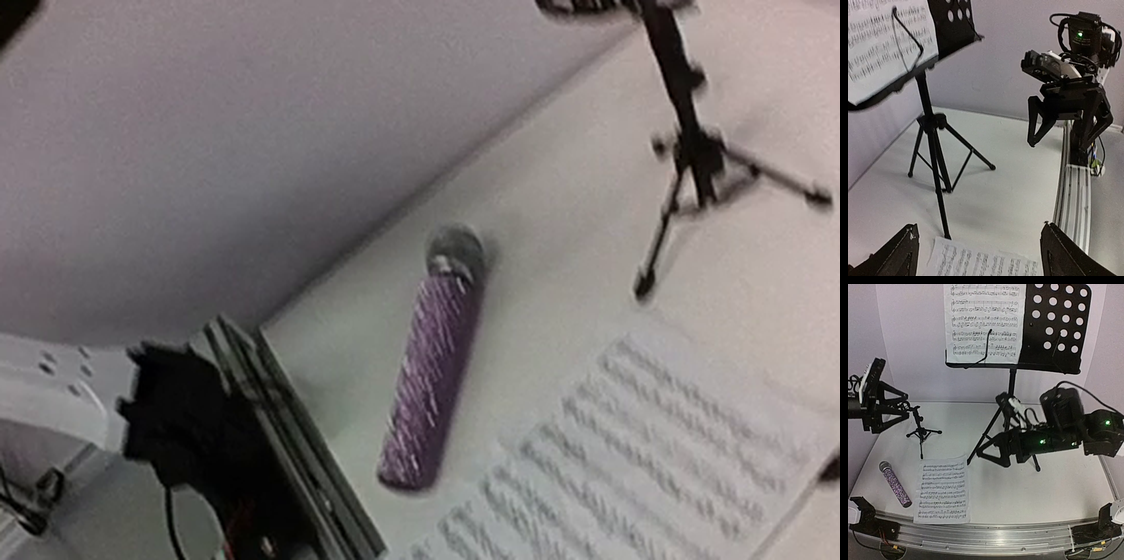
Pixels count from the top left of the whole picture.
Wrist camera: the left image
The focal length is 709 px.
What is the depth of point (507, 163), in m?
0.689
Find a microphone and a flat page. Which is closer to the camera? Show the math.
Microphone: pixel (433, 382), depth ~ 54.6 cm
Flat page: pixel (608, 520), depth ~ 44.6 cm
Compare the depths: 44.6 < 54.6
Closer: flat page
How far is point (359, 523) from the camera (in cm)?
54.0
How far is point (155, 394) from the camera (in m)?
0.496
